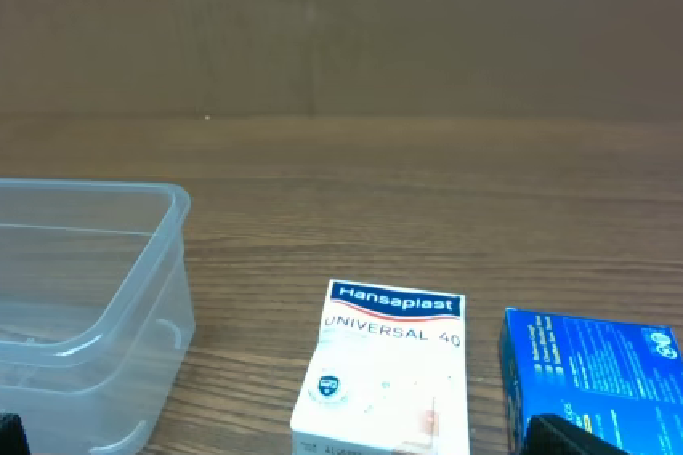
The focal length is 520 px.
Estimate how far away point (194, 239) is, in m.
0.429
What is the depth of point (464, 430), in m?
0.230
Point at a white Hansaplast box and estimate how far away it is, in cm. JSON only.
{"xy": [379, 414], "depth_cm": 23.9}
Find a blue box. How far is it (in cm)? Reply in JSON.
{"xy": [597, 372], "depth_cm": 25.3}
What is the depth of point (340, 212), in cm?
44.1
